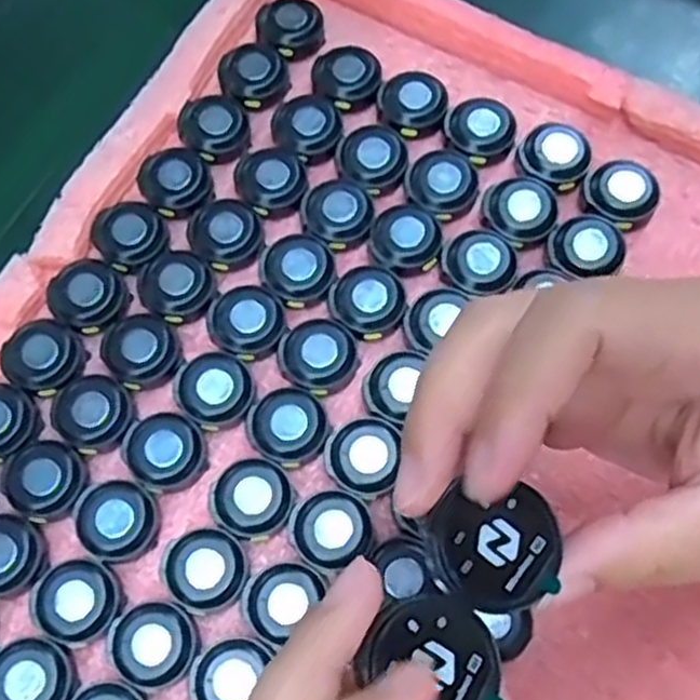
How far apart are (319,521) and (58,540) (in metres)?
0.10

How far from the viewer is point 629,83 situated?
1.170 ft

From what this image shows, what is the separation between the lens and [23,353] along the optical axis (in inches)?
12.37

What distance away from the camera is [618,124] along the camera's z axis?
0.36 m

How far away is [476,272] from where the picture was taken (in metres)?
0.33

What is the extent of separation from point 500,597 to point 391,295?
169 millimetres

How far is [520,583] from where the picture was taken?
0.18m

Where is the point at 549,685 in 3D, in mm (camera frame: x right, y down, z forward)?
(69, 117, 282)

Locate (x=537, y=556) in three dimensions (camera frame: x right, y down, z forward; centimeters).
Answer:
(4.1, 4.6, 18.0)

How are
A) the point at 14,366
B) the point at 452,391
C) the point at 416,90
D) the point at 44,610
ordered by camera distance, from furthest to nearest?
the point at 416,90
the point at 14,366
the point at 44,610
the point at 452,391

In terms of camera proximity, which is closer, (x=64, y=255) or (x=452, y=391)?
(x=452, y=391)

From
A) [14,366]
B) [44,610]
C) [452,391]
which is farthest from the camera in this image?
[14,366]

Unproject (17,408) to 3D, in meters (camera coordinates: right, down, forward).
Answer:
(-0.127, 0.022, 0.308)

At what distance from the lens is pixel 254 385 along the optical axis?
324 mm

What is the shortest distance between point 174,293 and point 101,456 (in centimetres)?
7.0

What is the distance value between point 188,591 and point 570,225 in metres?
0.21

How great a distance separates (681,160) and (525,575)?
24.5 centimetres

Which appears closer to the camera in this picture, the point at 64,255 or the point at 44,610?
the point at 44,610

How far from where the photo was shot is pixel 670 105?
35.2 cm

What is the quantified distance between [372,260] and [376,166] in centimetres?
4.2

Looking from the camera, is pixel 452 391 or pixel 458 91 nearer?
pixel 452 391

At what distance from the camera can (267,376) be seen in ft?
1.07

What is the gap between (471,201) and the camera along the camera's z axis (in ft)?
1.14
